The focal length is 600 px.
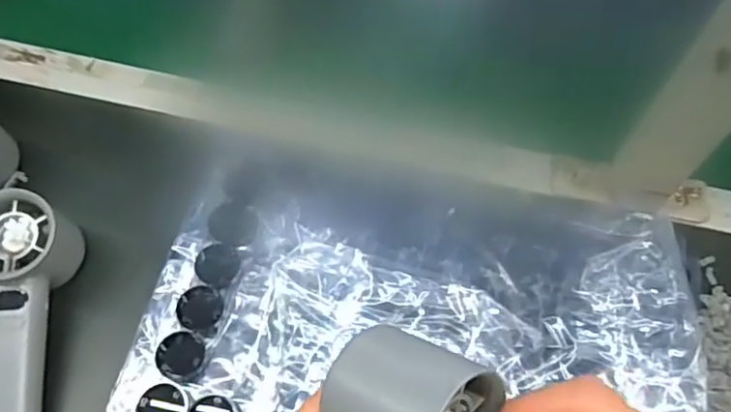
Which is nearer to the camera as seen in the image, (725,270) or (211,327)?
(211,327)

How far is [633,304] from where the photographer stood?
0.399 metres

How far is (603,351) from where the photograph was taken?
389mm

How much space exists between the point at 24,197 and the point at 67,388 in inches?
4.99

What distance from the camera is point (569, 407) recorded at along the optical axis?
8.91 inches

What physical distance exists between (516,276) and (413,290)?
0.075 meters

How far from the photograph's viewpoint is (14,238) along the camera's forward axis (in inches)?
15.01

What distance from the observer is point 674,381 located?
379mm

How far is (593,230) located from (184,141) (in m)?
0.409

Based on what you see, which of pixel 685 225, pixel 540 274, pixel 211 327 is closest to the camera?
pixel 211 327

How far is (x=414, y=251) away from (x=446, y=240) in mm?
26

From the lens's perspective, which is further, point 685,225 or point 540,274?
point 685,225

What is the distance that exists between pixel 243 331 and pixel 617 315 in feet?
0.809

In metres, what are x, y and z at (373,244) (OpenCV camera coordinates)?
(0.006, 0.027, 0.431)

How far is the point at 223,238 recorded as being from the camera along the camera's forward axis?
418 mm

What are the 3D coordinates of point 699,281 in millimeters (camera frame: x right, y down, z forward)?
(241, 55, 436)

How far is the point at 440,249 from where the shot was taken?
43.2cm

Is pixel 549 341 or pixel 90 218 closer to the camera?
pixel 549 341

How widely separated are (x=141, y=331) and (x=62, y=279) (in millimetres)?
66

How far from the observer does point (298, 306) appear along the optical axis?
1.318 ft

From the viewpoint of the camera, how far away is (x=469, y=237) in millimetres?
441

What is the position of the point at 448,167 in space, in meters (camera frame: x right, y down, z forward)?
(0.068, -0.032, 0.498)

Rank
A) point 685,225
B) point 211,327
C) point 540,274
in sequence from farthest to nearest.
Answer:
point 685,225 > point 540,274 > point 211,327
